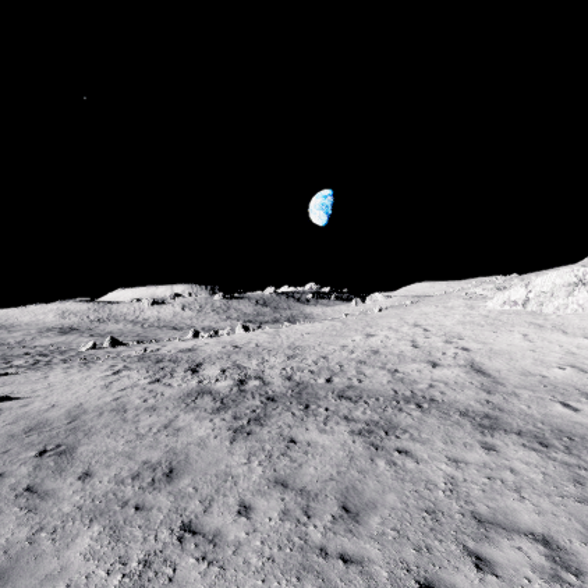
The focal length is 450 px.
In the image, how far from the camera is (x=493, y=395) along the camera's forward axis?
14053 mm

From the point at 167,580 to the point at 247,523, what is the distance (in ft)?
5.56

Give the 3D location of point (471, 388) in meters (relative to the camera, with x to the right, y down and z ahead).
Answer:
(5.97, 3.15, 14.98)

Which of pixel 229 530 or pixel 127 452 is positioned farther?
pixel 127 452

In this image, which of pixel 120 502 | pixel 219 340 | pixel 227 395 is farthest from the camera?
pixel 219 340

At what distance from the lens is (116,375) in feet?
77.3

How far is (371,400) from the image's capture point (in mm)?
14731

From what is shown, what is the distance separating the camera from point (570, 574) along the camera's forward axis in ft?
21.4

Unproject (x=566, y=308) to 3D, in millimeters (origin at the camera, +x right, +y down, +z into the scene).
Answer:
(14255, 783, 23013)

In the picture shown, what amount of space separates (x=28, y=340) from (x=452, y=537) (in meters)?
84.3

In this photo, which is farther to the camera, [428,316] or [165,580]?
[428,316]

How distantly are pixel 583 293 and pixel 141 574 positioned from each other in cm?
2330

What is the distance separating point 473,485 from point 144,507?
21.1 feet

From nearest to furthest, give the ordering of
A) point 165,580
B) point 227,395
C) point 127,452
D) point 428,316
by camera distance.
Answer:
point 165,580, point 127,452, point 227,395, point 428,316

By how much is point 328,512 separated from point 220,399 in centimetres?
866

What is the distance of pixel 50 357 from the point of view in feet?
145

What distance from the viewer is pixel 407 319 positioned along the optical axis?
31.5 m

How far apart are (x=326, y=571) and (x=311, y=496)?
6.99 ft

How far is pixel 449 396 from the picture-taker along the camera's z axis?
47.3ft

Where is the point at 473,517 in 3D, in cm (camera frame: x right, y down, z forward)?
(318, 395, 803)

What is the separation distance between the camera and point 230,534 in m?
7.84

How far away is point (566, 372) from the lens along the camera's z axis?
1525cm
